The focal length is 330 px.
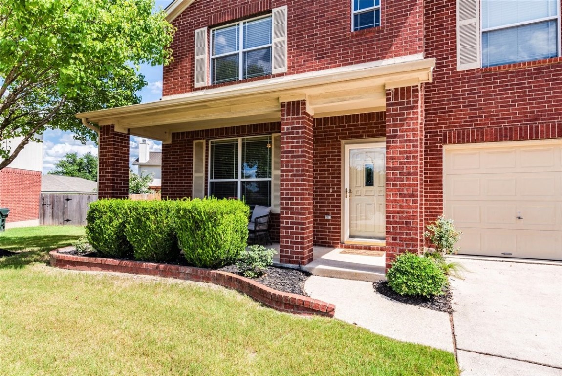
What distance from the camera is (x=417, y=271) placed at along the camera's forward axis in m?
4.21

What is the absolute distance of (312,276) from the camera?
17.2ft

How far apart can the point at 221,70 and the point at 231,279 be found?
19.0 feet

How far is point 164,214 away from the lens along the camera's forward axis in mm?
5695

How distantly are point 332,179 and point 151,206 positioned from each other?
3829mm

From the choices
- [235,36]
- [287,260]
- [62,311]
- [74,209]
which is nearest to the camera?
[62,311]

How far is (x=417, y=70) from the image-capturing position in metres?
4.59

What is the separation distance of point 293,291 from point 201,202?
86.5 inches

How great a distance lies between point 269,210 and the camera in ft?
26.0

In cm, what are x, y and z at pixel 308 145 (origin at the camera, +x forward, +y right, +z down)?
(568, 47, -75)

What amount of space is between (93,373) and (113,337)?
1.99 ft

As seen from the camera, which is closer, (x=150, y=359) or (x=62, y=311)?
(x=150, y=359)

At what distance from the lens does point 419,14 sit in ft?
21.0

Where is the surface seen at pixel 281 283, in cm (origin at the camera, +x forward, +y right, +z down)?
(462, 1, 136)

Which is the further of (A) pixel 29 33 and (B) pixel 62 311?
(A) pixel 29 33

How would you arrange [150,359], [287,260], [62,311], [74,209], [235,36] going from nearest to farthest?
[150,359] < [62,311] < [287,260] < [235,36] < [74,209]

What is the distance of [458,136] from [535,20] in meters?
2.44

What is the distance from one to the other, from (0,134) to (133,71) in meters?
3.89

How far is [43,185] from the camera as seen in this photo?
24.9m

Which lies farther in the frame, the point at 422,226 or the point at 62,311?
the point at 422,226

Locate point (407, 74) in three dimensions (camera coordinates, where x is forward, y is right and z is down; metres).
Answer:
(4.70, 1.83, -1.64)

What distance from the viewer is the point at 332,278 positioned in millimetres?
5148

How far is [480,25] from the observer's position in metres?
6.35
